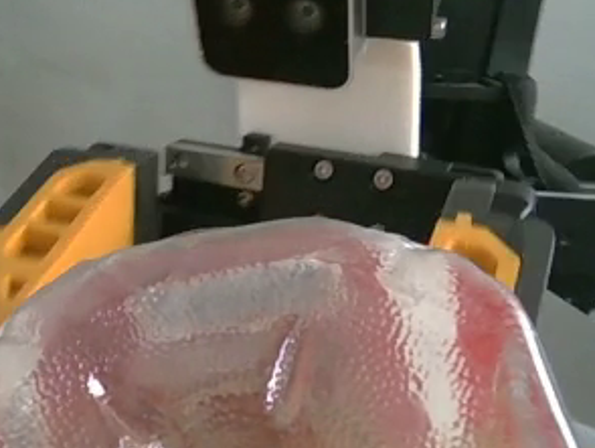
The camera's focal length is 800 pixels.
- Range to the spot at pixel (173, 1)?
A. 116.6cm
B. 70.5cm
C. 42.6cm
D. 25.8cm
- B
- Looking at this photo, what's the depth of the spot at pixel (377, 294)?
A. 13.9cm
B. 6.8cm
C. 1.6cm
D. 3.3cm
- B
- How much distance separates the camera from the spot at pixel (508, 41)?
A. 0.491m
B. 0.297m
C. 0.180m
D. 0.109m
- B
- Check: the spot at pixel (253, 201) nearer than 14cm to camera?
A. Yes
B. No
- B
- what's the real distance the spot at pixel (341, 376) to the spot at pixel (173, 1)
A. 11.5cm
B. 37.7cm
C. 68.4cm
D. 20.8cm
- C
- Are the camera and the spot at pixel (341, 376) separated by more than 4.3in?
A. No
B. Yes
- A
